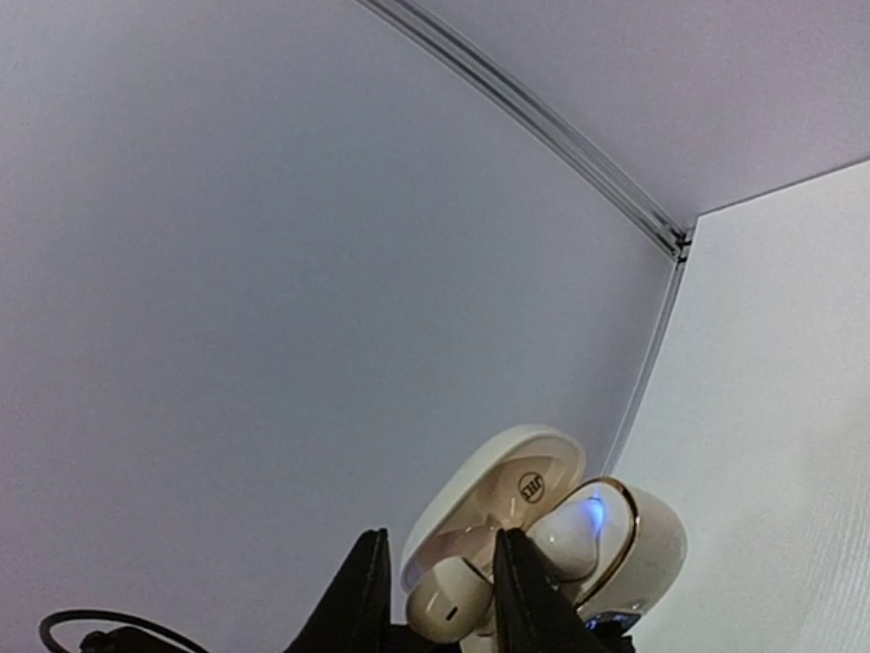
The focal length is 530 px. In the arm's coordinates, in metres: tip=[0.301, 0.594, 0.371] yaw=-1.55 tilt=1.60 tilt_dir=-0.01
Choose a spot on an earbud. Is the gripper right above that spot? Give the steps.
Earbud: pixel (449, 605)
Going straight down, the gripper lands at: (442, 552)
Error right in the image ≈ -0.005 m
Error up in the image ≈ -0.008 m
Image right, in the arm's axes = (cos(yaw), sin(yaw)) = (cos(-1.55), sin(-1.55)) = (0.021, -1.000)
Image up, in the arm's axes = (-sin(yaw), cos(yaw)) = (1.000, 0.021)
Move = error right * image right + error up * image up = -0.005 * (0.021, -1.000) + (-0.008) * (1.000, 0.021) = (-0.008, 0.005) m
Goal = tip + move = (0.301, 0.594) + (-0.008, 0.005) = (0.293, 0.599) m
Distance to move = sqrt((-0.008)^2 + 0.005^2) = 0.009 m
Lined up (within 0.02 m)? 0.009 < 0.02, so yes
